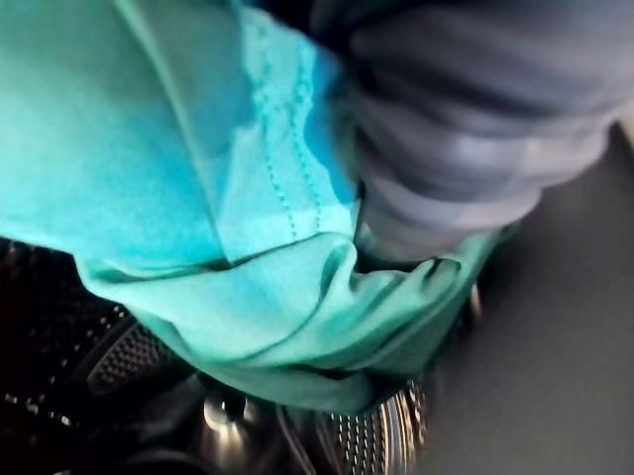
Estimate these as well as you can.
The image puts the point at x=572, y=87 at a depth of 3.9 cm.
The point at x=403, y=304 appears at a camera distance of 7.3 cm.
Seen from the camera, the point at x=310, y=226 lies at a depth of 7.1 cm.
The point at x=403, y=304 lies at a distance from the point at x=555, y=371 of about 3.2 cm.
